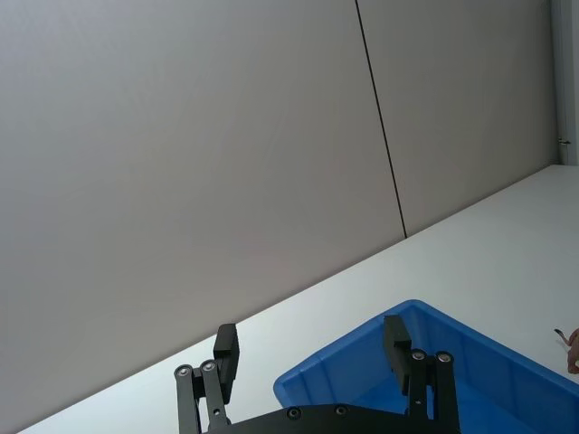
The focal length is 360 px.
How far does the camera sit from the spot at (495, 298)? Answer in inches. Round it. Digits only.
18
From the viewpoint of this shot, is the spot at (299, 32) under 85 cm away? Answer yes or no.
yes
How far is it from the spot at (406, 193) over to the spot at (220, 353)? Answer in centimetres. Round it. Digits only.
57
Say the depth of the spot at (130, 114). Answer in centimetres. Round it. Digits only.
46
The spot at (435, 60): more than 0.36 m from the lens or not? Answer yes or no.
yes
